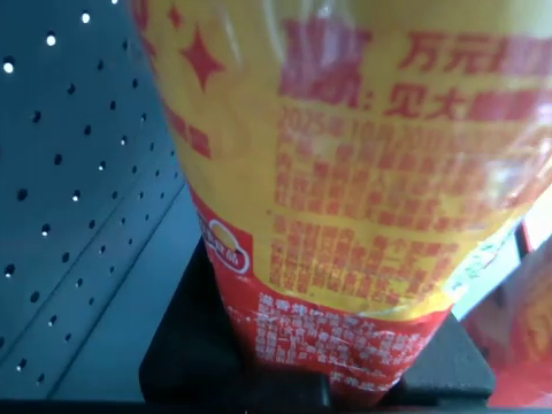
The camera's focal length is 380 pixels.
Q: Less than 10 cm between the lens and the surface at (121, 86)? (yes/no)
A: No.
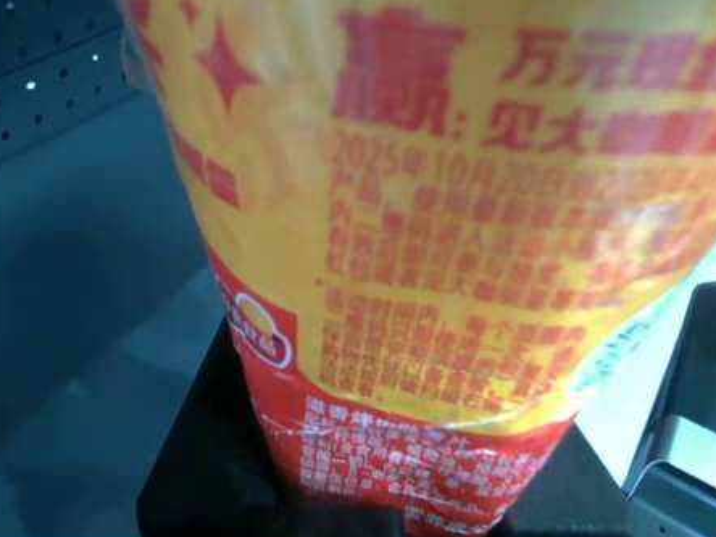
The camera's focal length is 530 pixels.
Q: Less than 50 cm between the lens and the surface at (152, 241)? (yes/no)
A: Yes.
